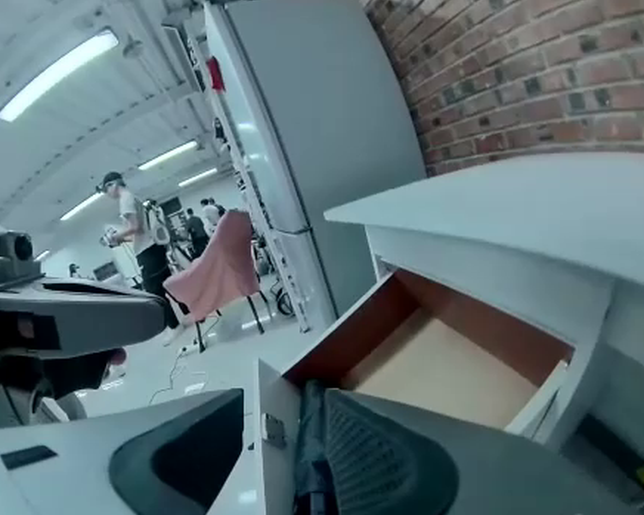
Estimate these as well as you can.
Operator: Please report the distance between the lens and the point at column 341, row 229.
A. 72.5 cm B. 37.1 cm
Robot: A
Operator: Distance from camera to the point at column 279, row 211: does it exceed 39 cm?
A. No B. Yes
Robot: B
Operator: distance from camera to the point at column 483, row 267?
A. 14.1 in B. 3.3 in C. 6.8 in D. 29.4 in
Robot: C
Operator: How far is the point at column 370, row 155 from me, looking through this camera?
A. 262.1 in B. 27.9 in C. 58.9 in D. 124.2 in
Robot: B
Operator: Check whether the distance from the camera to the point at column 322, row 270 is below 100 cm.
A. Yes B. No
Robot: A
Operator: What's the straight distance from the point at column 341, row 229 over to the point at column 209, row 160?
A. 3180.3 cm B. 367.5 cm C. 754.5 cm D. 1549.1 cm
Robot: B
